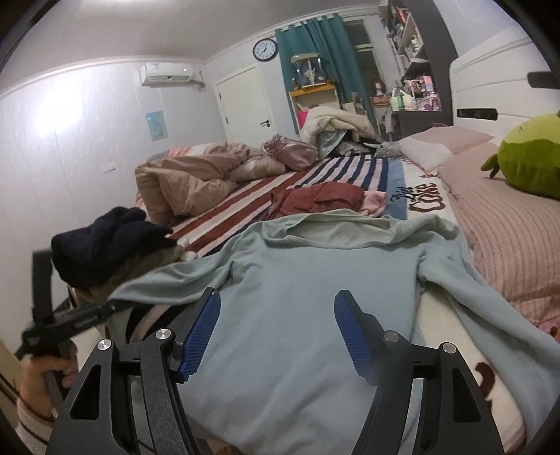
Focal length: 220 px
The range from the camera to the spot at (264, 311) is 29 cm.
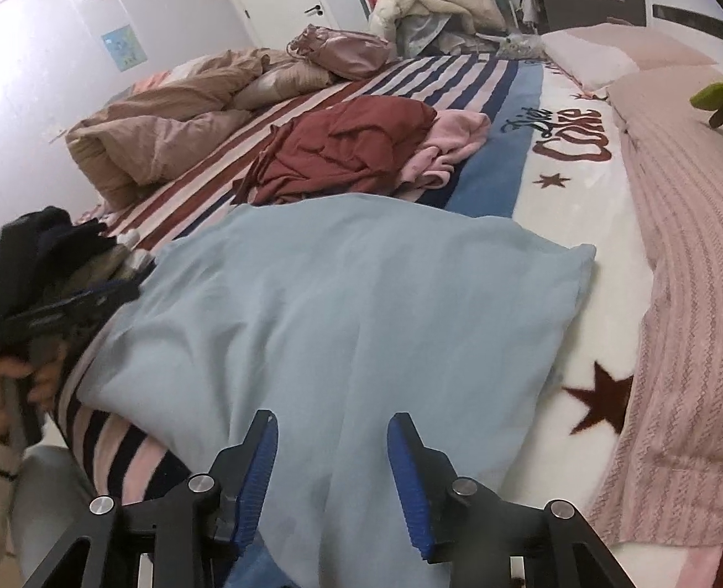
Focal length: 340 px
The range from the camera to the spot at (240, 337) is 22 cm.
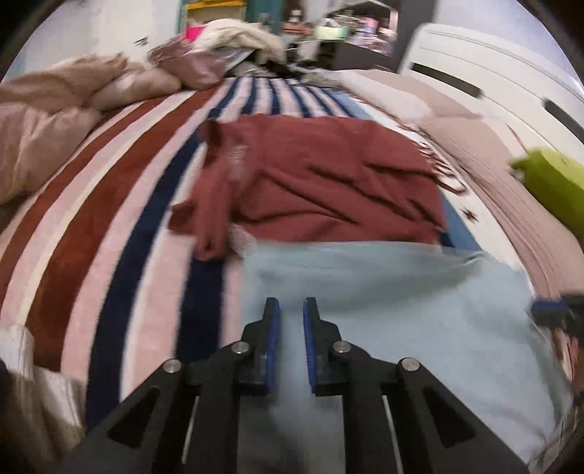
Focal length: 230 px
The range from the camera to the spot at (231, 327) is 14 cm.
